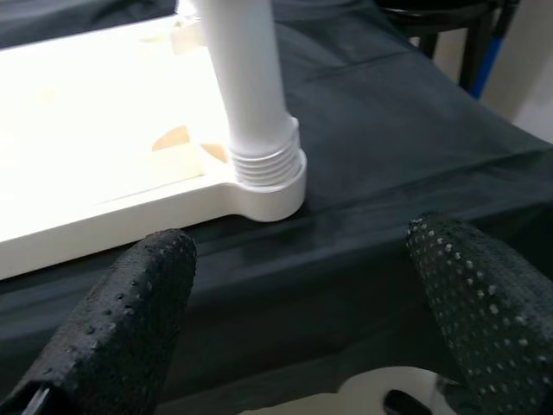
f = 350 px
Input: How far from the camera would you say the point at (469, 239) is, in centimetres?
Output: The point at (469, 239) sits about 7.9 centimetres away.
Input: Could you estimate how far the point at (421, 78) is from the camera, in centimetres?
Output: That's 39.7 centimetres.
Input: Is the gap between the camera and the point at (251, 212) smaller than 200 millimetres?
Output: No.
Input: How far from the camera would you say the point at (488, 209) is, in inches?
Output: It's 10.5 inches away.
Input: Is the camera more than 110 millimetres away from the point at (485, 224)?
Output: Yes.
